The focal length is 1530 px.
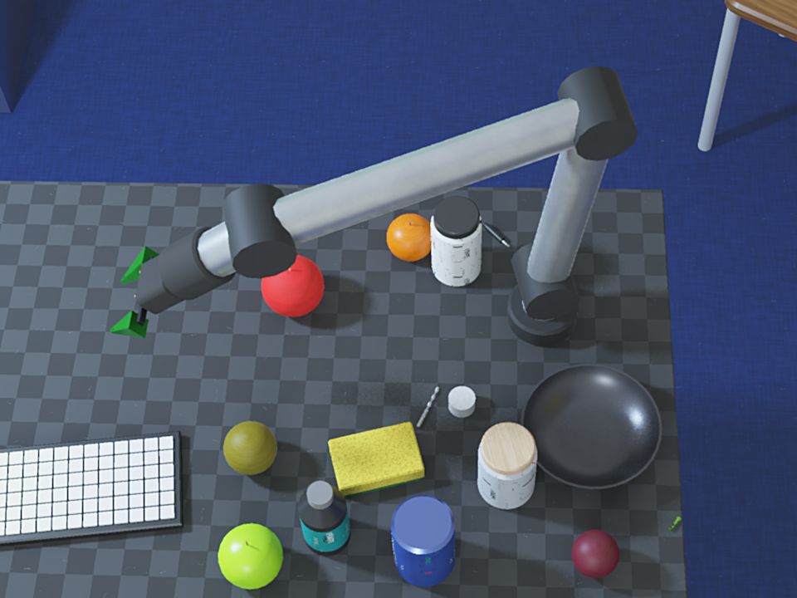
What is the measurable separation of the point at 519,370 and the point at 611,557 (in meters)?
0.300

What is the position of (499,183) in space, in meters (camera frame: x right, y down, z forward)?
(0.215, -0.246, 3.248)

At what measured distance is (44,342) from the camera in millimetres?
2034

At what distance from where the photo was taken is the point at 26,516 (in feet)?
6.178

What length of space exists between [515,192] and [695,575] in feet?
3.225

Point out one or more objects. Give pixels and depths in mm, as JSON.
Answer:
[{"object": "bottle", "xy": [325, 519], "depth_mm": 1782}, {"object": "can", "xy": [423, 540], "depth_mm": 1748}]

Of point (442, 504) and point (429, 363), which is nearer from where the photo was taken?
point (442, 504)

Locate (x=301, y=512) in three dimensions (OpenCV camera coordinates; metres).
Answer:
(-0.114, 0.251, 1.794)

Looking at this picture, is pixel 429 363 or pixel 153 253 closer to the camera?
pixel 153 253

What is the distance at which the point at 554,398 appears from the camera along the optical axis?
1947 mm

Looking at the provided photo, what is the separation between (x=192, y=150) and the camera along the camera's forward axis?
3.322 metres

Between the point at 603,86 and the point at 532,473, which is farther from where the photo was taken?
the point at 532,473

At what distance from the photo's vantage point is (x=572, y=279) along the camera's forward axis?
1.928m

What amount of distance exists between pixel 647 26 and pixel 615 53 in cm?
10.9

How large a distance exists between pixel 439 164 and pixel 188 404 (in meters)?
0.541

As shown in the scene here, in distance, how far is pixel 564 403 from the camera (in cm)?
195.0

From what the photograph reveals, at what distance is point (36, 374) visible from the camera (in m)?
2.009

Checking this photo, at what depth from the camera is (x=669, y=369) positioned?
197.9 centimetres
